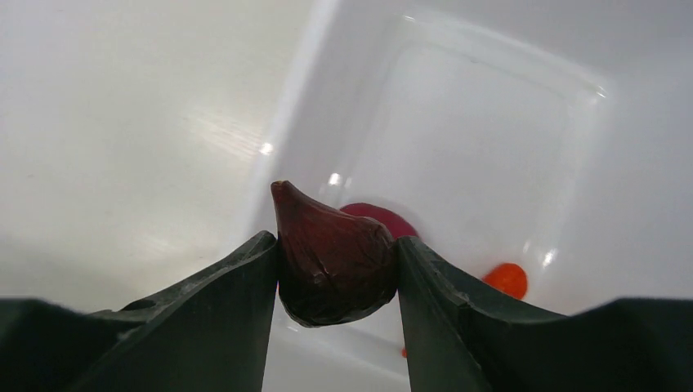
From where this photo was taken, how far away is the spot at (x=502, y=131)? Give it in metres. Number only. 0.367
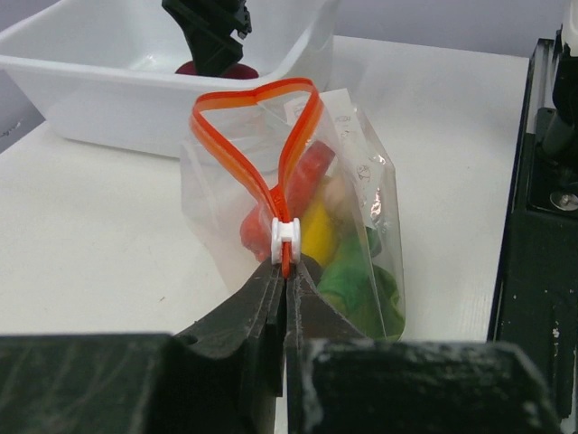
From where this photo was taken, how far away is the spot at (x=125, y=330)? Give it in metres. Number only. 0.381
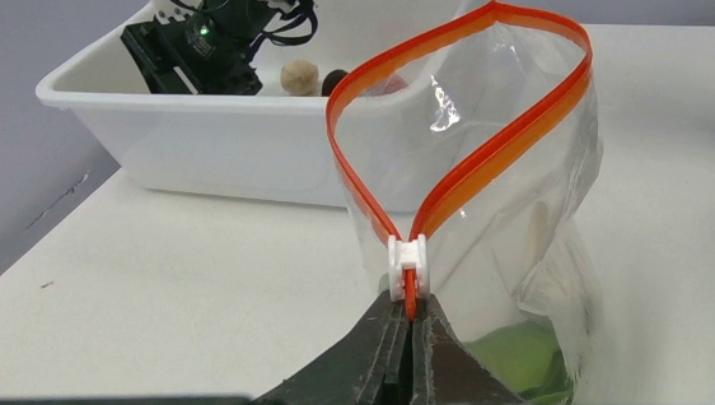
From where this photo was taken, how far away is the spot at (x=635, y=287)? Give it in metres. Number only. 0.406
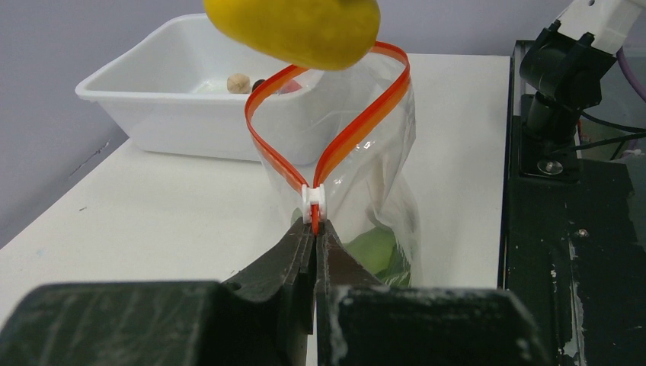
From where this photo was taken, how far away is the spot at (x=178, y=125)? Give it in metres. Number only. 0.511
